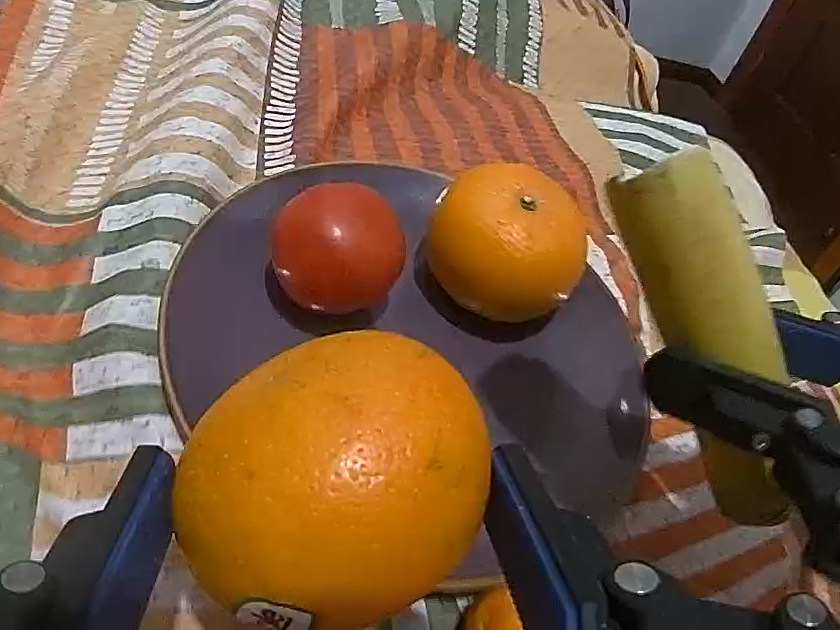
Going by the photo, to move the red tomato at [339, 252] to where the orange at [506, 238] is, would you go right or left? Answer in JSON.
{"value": "right"}

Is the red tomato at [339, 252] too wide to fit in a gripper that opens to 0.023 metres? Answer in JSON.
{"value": true}

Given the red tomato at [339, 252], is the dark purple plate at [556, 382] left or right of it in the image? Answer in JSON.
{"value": "right"}

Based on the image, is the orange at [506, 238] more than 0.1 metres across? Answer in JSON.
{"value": false}

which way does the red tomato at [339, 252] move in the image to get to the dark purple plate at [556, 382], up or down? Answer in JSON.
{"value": "down"}

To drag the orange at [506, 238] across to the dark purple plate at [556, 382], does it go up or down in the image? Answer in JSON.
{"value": "down"}

